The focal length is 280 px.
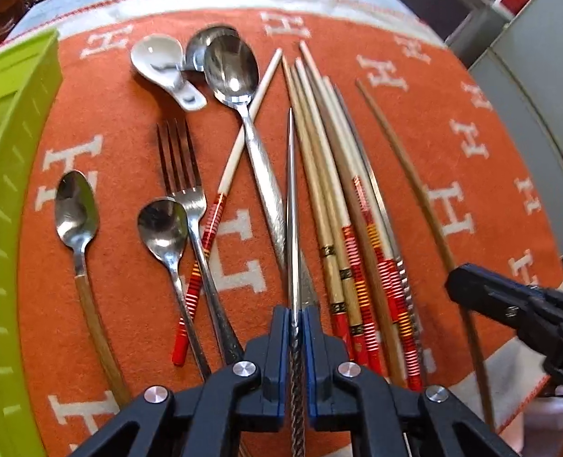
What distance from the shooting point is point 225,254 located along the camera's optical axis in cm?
14.2

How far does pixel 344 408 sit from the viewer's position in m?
0.063

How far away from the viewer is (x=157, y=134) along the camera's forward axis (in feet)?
0.515

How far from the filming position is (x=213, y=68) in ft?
0.545

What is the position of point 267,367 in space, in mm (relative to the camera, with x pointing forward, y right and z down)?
(78, -4, 42)

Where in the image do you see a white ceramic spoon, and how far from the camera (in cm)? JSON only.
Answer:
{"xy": [160, 60], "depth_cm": 17.0}

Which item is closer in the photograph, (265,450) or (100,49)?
(265,450)

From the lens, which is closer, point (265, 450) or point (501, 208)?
point (265, 450)

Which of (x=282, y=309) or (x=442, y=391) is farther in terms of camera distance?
(x=282, y=309)

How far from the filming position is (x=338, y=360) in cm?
8.2

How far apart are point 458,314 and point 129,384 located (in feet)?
0.668

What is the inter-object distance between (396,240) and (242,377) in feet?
0.431

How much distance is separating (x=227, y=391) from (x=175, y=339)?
67 millimetres

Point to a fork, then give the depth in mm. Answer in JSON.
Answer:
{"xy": [182, 170], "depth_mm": 151}

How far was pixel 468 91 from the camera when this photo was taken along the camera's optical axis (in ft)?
0.923

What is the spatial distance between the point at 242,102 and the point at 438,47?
35.3 cm

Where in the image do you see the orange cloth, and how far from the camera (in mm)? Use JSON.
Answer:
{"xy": [451, 124], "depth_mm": 235}

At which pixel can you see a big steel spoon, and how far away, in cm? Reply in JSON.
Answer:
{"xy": [231, 69], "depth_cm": 16.9}

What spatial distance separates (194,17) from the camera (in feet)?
0.691

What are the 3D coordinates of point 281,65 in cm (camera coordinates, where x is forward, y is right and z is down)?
(20.3, -0.1, -13.3)

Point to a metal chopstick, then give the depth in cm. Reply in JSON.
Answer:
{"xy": [291, 188], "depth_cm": 15.7}

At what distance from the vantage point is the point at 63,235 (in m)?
0.120
